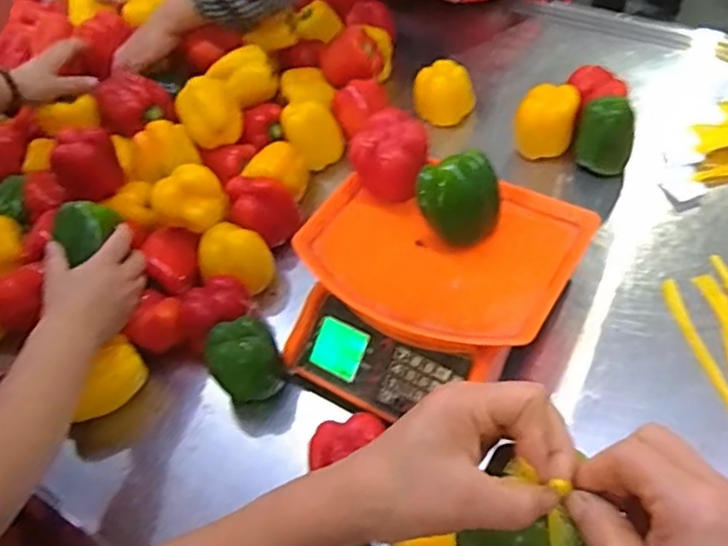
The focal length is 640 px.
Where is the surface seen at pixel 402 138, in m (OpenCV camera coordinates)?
(0.043, -0.145, 0.689)

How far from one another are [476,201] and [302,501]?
0.394 metres

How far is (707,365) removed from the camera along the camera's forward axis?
26.04 inches

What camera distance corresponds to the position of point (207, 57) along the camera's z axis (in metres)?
1.046

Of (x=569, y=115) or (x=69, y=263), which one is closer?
(x=69, y=263)

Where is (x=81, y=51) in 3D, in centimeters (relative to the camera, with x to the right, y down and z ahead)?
(-43.0, -34.0, 103.4)

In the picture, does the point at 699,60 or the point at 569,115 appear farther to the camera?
the point at 699,60

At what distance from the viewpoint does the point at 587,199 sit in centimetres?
87.4

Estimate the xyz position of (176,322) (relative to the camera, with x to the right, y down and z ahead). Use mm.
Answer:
(-219, 59, 779)

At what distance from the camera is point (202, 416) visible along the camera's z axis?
767 millimetres

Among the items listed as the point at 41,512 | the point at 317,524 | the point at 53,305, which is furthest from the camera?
the point at 41,512

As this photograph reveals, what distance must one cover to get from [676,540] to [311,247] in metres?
0.510

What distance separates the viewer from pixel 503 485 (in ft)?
0.987

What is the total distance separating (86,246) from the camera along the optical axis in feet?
2.507

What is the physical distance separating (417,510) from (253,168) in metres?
0.682

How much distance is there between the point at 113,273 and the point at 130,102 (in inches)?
13.52

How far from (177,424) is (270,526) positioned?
0.486m

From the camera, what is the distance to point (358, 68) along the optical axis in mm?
954

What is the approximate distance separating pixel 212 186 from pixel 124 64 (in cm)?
38.2

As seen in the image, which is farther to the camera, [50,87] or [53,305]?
[50,87]

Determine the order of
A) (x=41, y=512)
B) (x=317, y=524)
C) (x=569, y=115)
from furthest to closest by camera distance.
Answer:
(x=569, y=115), (x=41, y=512), (x=317, y=524)

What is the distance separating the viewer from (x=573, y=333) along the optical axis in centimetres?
72.9

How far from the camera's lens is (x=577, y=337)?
726 millimetres
